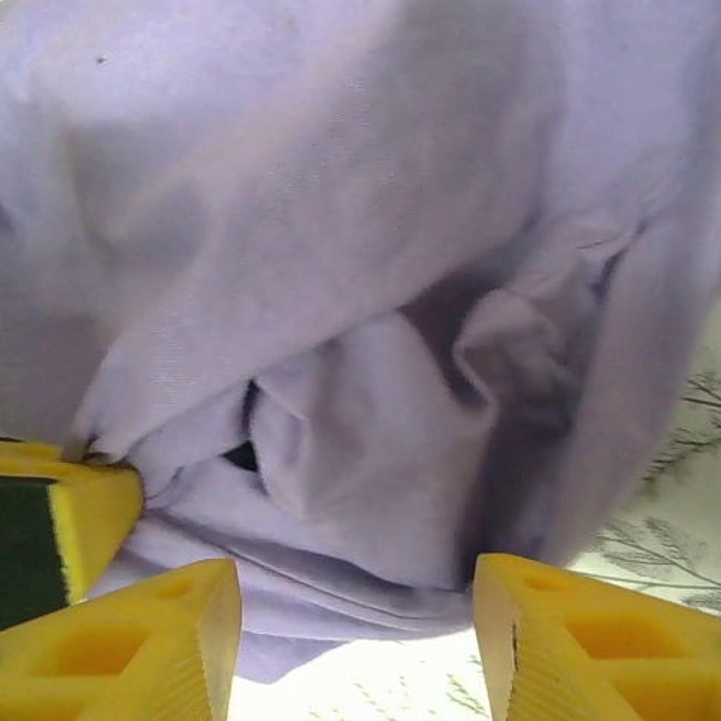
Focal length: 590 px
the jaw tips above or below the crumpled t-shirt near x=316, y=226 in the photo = below
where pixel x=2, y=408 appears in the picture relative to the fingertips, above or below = above
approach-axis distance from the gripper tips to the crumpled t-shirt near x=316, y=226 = 7.9 cm
